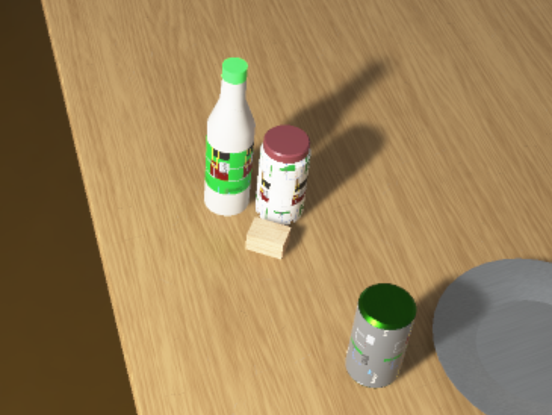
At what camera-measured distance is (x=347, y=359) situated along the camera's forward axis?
4.116 ft

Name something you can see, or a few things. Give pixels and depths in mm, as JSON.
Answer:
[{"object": "plate", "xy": [542, 349], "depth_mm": 1304}, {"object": "block", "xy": [268, 238], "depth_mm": 1361}, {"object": "jar", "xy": [283, 174], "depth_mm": 1340}, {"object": "bottle", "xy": [230, 144], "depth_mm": 1326}]

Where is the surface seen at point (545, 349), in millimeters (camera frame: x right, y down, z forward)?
(332, 174, 1304)

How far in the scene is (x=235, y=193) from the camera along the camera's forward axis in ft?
4.57

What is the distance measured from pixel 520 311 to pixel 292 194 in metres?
0.33

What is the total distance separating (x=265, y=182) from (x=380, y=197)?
0.617 ft

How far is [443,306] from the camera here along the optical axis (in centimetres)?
132.0

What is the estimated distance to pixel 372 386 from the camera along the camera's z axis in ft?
4.08

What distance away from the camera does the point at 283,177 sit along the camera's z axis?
4.408 ft

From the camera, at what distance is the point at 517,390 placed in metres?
1.26

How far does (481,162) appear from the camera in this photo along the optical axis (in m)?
1.53

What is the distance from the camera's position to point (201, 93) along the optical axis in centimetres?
158.4

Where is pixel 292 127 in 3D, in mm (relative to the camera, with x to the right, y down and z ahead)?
(21, -101, 1355)

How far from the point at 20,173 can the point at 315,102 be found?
1.35 m
